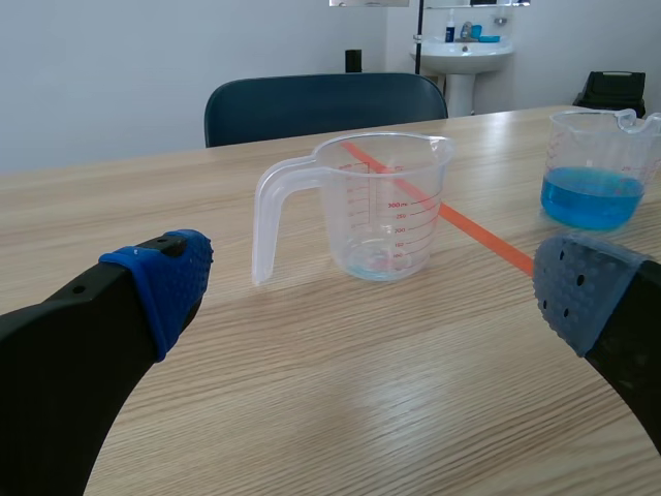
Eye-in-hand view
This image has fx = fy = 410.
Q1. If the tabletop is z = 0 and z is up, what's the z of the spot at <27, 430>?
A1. 11.5 cm.

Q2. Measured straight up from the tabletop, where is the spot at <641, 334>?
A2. 11.1 cm.

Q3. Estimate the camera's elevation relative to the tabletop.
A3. 16.7 cm.

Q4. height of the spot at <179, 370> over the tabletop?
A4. 0.0 cm.

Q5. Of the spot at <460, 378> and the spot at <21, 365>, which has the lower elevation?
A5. The spot at <460, 378>.

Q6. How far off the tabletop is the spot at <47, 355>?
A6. 12.3 cm.

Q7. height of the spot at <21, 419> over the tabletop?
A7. 11.7 cm.

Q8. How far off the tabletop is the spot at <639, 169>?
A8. 5.6 cm.

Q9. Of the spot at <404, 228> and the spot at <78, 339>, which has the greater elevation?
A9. The spot at <78, 339>.

